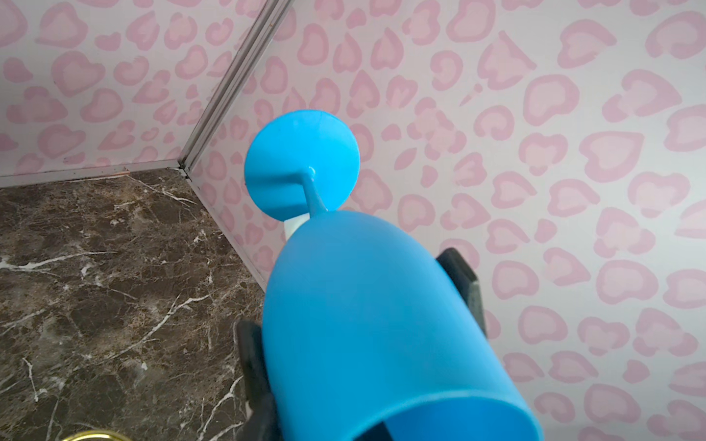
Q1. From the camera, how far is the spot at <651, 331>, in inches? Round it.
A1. That's 22 inches.

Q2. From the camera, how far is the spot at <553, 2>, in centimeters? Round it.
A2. Roughly 51 centimeters from the viewpoint.

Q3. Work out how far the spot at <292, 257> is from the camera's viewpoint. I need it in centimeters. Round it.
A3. About 11 centimeters.

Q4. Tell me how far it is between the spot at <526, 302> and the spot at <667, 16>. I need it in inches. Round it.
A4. They're about 17 inches apart.

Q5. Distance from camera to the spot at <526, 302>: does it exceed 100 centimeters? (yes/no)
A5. no

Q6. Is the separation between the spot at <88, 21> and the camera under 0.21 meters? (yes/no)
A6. no

